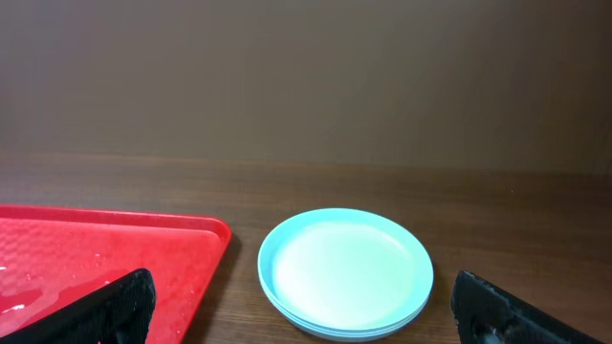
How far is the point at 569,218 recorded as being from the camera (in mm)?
448

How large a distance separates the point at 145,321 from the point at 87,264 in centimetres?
34.3

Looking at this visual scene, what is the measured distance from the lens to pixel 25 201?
0.488m

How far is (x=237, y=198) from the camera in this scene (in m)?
0.498

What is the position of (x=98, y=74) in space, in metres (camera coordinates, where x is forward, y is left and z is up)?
(0.595, 0.397, 0.187)

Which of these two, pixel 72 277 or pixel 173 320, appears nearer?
pixel 173 320

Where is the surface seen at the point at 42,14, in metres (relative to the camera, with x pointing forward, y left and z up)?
(0.556, 0.471, 0.282)

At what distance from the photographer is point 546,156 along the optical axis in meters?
0.569

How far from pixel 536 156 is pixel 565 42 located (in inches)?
7.71

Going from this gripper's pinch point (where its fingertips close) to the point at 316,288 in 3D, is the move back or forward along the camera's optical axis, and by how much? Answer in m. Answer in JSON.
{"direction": "forward", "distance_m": 0.233}

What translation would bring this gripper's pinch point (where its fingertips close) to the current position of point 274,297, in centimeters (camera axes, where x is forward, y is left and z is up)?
(20.2, 2.7, -8.7)

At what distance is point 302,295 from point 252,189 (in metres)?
0.240

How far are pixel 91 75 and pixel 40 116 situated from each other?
17.0 centimetres

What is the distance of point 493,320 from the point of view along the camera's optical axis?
0.075m

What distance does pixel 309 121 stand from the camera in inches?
23.25

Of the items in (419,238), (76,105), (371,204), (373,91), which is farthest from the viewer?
(76,105)

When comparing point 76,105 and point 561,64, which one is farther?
point 76,105

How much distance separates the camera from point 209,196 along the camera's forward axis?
1.645 ft

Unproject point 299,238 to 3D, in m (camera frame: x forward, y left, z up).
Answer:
(0.390, 0.004, -0.085)

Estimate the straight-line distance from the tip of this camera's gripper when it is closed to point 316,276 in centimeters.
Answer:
26.0

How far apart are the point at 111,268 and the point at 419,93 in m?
0.529

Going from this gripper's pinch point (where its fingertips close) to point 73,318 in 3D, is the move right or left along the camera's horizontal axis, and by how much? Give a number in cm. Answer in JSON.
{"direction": "left", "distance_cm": 4.7}

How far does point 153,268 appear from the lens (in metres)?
0.353

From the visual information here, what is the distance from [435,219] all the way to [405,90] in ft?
0.771

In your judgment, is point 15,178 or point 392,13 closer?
point 392,13

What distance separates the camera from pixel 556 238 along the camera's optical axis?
407 millimetres

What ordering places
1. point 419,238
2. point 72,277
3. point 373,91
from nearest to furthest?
point 72,277, point 419,238, point 373,91
